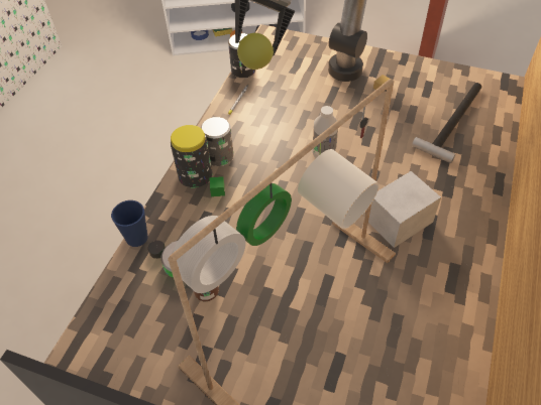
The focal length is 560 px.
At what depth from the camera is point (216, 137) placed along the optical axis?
4.451 ft

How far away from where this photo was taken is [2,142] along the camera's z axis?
247.7cm

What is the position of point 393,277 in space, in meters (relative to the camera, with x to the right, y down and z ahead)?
(0.269, 0.165, 1.227)

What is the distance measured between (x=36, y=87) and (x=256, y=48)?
1.953 m

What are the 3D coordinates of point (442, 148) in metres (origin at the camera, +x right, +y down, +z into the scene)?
(0.443, -0.139, 1.427)

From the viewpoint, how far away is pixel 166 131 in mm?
2494

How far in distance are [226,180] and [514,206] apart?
68.8cm

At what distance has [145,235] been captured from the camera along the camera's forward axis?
1.287 meters

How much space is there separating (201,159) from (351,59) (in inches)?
22.52

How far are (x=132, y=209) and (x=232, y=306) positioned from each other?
0.319 meters

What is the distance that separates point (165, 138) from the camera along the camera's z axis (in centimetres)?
246.7

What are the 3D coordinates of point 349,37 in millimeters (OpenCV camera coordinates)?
(220, -457, 1536)

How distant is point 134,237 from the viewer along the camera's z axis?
4.129 feet

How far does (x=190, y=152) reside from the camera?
129.9 centimetres

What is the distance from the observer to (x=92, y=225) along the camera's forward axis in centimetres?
218.6

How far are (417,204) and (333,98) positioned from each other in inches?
19.42

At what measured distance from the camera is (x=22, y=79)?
2688mm
